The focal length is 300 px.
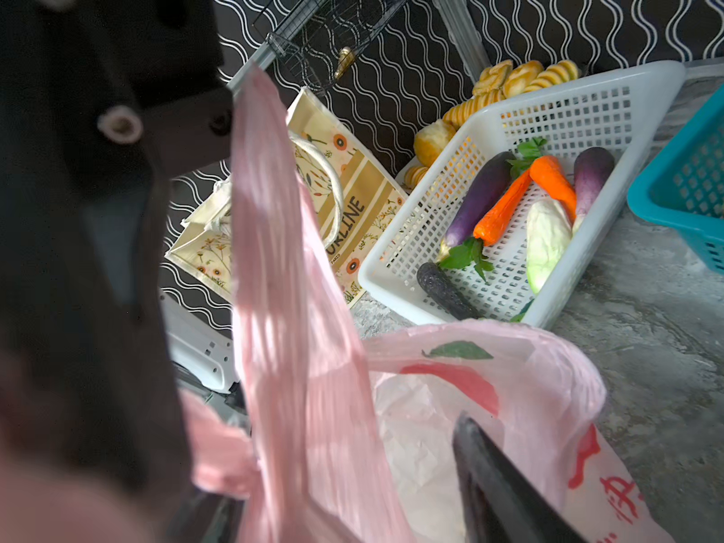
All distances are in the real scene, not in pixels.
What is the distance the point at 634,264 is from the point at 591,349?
0.329 ft

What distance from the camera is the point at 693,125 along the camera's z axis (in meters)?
0.258

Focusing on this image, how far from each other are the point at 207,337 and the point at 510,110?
53.9cm

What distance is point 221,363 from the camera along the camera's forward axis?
423mm

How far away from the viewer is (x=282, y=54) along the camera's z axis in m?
0.568

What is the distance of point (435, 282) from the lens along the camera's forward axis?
1.426ft

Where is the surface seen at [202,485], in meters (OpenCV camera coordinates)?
(-0.036, 0.045, 0.068)

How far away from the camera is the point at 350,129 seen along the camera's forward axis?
0.694 m

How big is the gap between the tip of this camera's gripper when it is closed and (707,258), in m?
0.349

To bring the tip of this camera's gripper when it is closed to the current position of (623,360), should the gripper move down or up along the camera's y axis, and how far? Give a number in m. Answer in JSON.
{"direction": "down", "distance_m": 0.029}

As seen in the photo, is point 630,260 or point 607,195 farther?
point 630,260

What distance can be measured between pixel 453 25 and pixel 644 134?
578 mm

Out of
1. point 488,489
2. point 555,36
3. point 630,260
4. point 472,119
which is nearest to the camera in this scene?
point 488,489

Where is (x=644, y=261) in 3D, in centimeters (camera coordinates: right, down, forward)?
(29.2, -1.0, 32.4)

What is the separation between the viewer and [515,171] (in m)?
0.476

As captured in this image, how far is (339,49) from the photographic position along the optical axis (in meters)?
0.621

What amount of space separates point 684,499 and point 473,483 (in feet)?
0.857

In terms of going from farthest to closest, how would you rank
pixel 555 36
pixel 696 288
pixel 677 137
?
pixel 555 36
pixel 696 288
pixel 677 137

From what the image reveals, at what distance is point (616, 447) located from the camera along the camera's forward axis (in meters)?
0.261

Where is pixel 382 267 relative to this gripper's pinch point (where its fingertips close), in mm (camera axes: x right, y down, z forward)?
(34, -54, 369)

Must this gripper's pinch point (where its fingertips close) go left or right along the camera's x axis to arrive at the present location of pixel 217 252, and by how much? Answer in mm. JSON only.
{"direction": "left", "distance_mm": 222}

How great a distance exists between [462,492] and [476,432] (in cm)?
2.2

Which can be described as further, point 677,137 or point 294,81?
point 294,81

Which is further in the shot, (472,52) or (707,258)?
(472,52)

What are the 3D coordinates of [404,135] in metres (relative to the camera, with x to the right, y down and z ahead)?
(0.102, -0.317, 0.746)

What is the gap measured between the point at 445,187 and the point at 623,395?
335 millimetres

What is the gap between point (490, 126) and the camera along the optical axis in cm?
49.5
